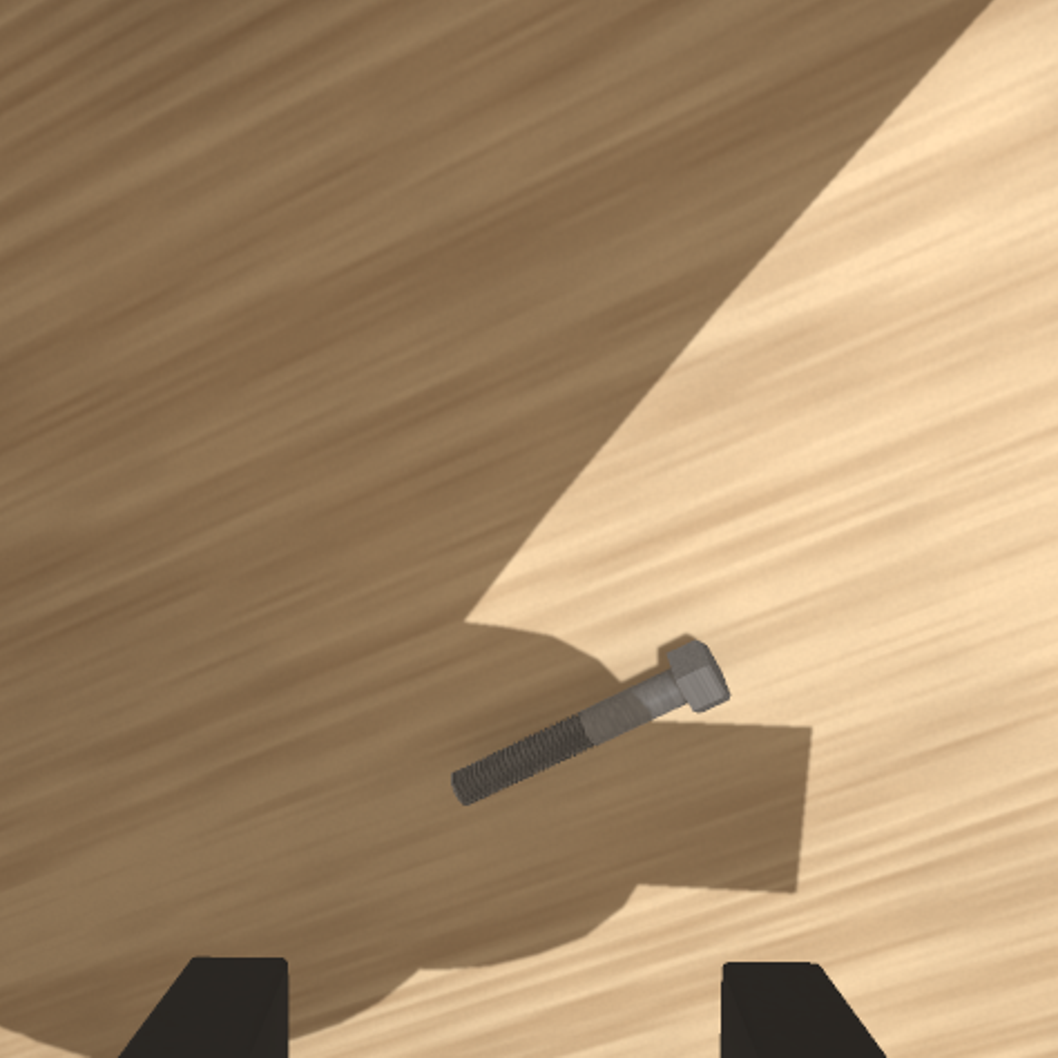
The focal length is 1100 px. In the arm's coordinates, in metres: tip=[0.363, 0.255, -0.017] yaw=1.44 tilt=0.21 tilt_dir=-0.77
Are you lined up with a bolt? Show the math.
Bolt: pixel (599, 724)
Where the gripper would land: (567, 704)
Offset right in the picture ≈ 0.005 m
Offset up in the picture ≈ 0.001 m
Picture right, in the arm's axes = (cos(yaw), sin(yaw)) = (cos(1.44), sin(1.44)) = (0.130, 0.991)
Picture up, in the arm's axes = (-sin(yaw), cos(yaw)) = (-0.991, 0.130)
Move = offset right × picture right + offset up × picture up = 0.005 × (0.130, 0.991) + 0.001 × (-0.991, 0.130) = (0.000, 0.005) m
Target = tip + move = (0.363, 0.255) + (0.000, 0.005) = (0.363, 0.260) m
Distance to move = √(0.000² + 0.005²) = 0.005 m
Lined up (within 0.02 m)? 0.005 < 0.02, so yes
